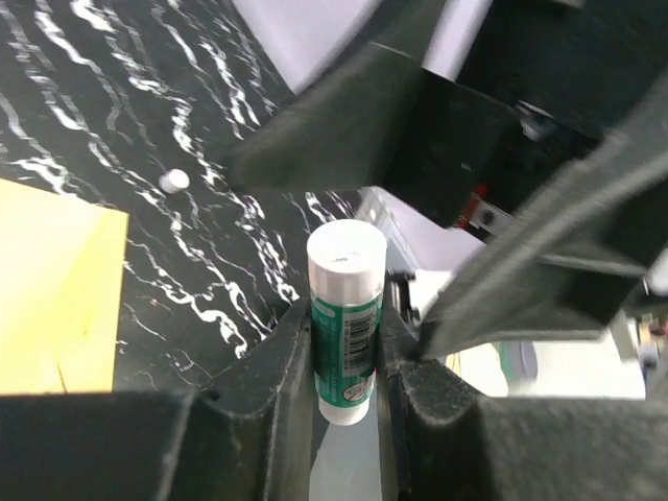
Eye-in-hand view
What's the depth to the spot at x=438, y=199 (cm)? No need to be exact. around 17 centimeters
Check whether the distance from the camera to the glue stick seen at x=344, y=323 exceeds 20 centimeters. no
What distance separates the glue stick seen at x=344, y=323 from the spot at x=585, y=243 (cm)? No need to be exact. around 7 centimeters
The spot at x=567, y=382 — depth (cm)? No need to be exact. around 260 centimeters
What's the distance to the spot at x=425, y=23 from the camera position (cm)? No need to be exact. around 15 centimeters
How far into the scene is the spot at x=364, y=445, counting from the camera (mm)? around 652 millimeters
